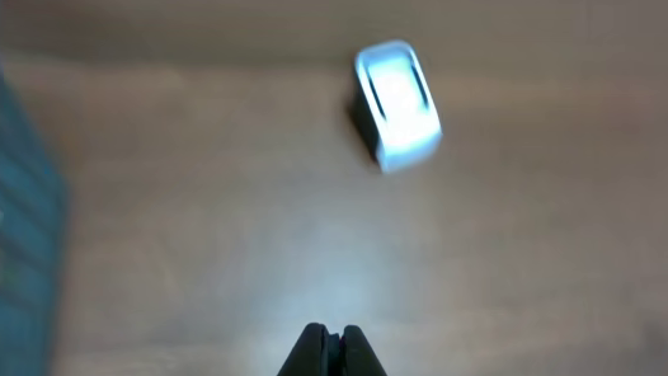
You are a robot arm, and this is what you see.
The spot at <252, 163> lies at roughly 54.0 centimeters from the camera.
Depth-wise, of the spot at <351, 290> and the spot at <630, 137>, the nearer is the spot at <351, 290>.
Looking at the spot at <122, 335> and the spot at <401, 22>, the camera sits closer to the spot at <122, 335>.
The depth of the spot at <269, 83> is 59.9 centimeters.
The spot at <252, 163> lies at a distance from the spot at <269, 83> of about 13.4 centimeters.
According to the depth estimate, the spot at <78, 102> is 53.5 centimeters from the camera.
